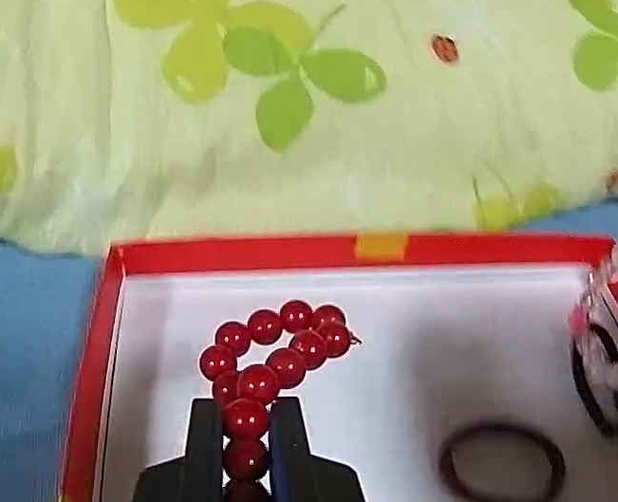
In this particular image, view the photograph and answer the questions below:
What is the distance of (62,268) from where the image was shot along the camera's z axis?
291 mm

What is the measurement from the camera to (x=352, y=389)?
0.239 m

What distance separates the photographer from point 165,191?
29.6 centimetres

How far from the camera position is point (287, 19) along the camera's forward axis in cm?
30.7

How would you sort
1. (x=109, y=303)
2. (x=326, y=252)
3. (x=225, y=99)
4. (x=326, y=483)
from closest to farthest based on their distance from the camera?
1. (x=326, y=483)
2. (x=109, y=303)
3. (x=326, y=252)
4. (x=225, y=99)

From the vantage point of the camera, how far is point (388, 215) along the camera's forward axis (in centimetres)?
32.0

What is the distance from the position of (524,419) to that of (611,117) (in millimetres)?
205

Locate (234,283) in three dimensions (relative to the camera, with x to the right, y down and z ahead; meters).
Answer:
(-0.036, 0.015, 0.275)

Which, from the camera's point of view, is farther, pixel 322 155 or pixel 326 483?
pixel 322 155

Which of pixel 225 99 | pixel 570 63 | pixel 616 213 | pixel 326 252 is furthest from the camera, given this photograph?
pixel 616 213

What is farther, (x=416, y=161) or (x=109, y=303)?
(x=416, y=161)

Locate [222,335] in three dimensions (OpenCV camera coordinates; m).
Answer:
(-0.022, 0.022, 0.148)

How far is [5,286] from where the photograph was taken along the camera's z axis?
276mm

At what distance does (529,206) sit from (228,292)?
19.0 centimetres

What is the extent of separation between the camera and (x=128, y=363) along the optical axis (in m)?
0.239

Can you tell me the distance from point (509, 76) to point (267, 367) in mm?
265

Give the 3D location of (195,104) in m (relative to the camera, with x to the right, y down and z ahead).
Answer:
(-0.059, -0.077, 0.295)

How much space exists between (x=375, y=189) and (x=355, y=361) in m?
0.108

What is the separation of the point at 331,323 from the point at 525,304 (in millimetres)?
176

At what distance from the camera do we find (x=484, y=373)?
0.251 m

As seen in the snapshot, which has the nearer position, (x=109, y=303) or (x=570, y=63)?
(x=109, y=303)

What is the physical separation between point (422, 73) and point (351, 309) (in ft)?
0.465

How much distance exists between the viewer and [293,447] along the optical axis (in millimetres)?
102
